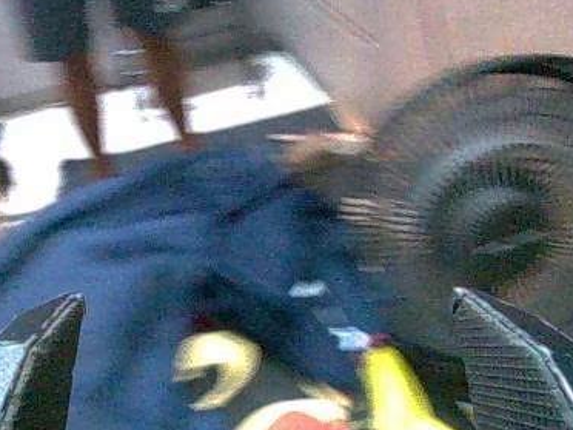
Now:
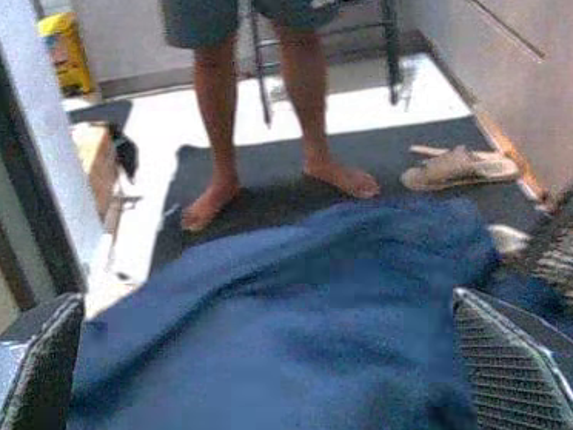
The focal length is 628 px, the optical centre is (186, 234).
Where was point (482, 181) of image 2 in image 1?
[336, 158]
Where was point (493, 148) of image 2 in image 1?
[349, 129]
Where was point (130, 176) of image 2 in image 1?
[4, 193]
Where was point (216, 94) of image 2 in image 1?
[83, 104]
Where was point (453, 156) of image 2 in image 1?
[310, 139]
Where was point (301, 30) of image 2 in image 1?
[149, 33]
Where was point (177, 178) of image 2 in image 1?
[64, 191]
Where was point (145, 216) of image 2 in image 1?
hidden
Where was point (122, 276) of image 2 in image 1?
hidden
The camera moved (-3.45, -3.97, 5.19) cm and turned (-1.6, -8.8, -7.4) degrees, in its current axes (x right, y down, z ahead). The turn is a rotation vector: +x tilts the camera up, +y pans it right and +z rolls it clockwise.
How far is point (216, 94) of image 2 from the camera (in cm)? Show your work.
Match in image 1: (83, 104)
Lens distortion: small
Without the rotation = (83, 104) rotated by (1.6, 8.8, 7.4) degrees = (198, 81)
Parallax in x = 198 - 216 = -18 px
Pixels from centre = 198 - 186 = 12 px
Depth = (focal length * move right - pixels from centre * move ahead) / parallax = (628 * (-3.45) - 12 * 5.19) / (-18) = (-2166.6 - 62.28) / (-18) = -2228.88 / (-18) = 123.8 cm
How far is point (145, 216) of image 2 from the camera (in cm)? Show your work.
Match in image 1: hidden, so can't triangulate
Estimated depth ~ 136.4 cm
